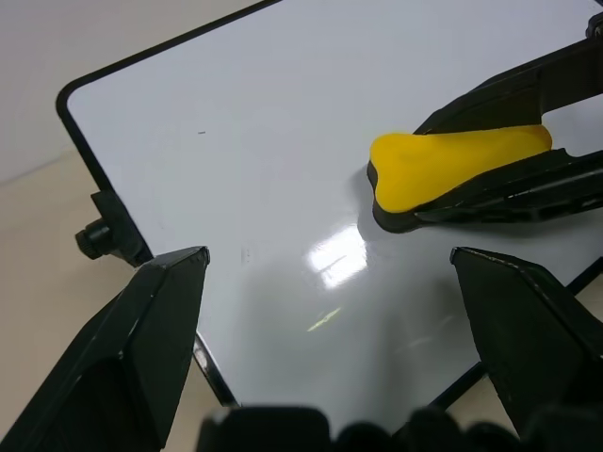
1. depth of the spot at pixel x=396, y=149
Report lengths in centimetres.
13.9cm
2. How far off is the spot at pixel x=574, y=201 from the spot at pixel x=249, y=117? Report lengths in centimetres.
12.1cm
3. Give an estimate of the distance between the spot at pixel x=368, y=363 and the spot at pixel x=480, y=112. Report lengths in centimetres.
9.7cm
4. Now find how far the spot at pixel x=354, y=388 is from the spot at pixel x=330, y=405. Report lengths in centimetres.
0.9cm
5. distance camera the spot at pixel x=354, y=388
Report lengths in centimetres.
11.7cm
